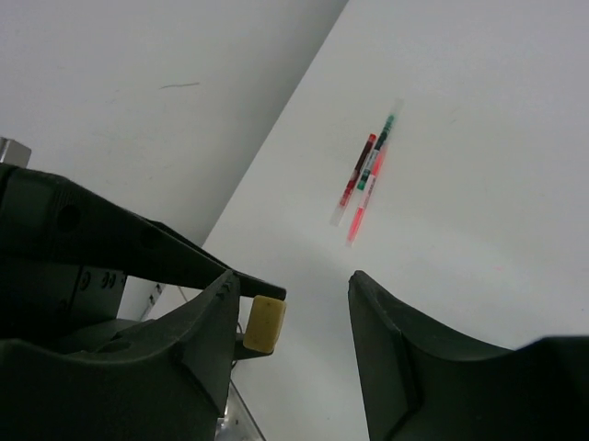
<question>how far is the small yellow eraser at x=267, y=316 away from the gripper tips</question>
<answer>Distance is 2.1 cm.</answer>
